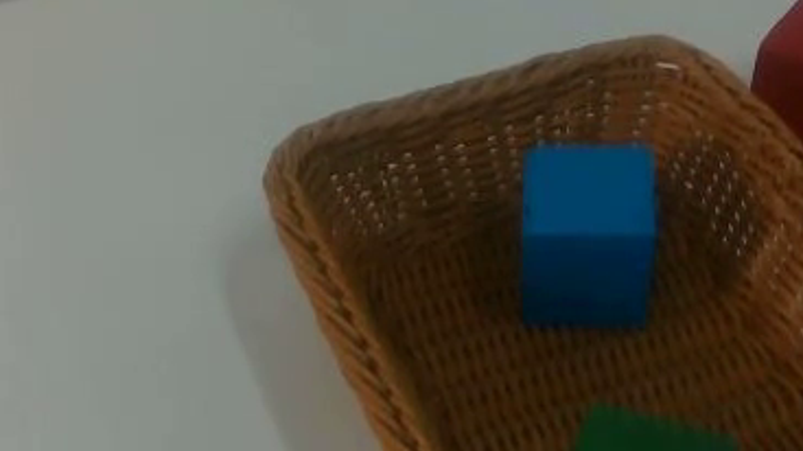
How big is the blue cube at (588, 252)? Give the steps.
Real span ≈ 6.8 cm
Edges: (588, 147), (588, 325)
Span in the image = 325 − 147 = 178 px
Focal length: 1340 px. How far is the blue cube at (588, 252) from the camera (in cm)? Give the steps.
Distance from the camera = focal length × real span ÷ span in the image = 1340 × 6.8 ÷ 178 = 51.2 cm
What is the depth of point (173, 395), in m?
0.530
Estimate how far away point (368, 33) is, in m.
0.686
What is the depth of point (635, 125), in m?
0.570
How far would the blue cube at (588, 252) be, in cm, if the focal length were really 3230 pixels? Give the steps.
Distance from the camera = focal length × real span ÷ span in the image = 3230 × 6.8 ÷ 178 = 123.4 cm
